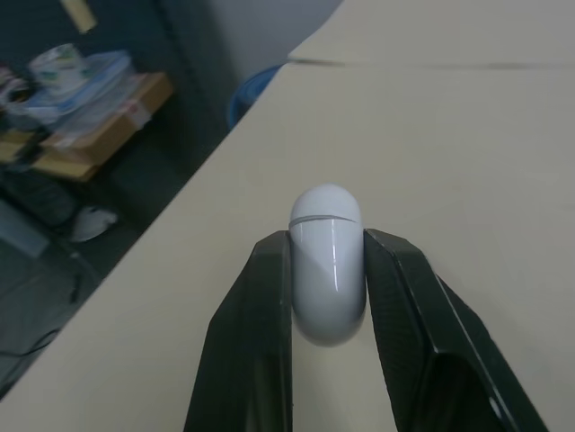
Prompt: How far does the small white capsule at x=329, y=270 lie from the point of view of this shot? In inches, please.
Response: 3.3 in.

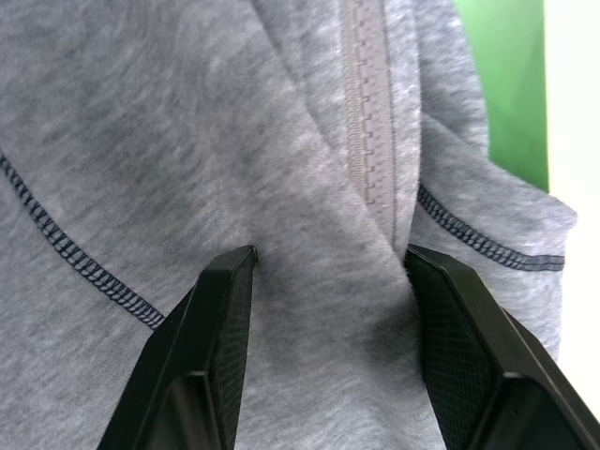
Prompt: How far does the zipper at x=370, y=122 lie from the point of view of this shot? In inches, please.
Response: 3.2 in.

